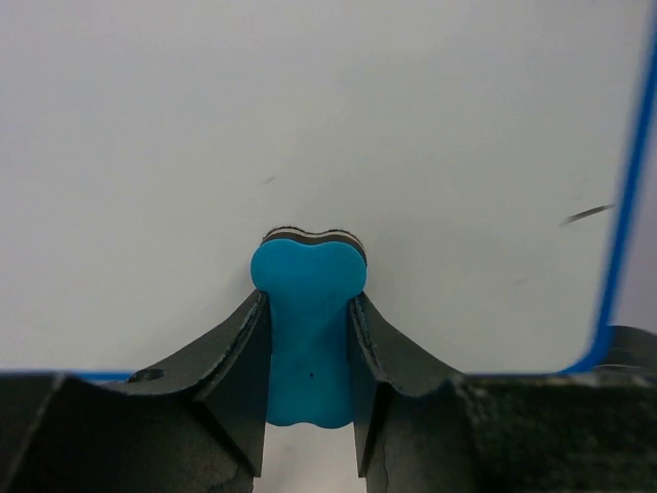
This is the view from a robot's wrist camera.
What's the front-to-back distance from the spot at [38, 390] to the spot at [364, 337], relative to the camera? About 66 mm
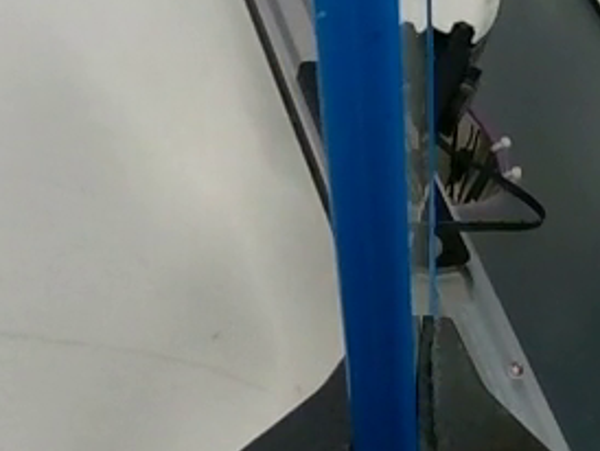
What's the front-to-back distance from the spot at [104, 211] to the spot at [585, 156], relative to the camera? About 121 mm
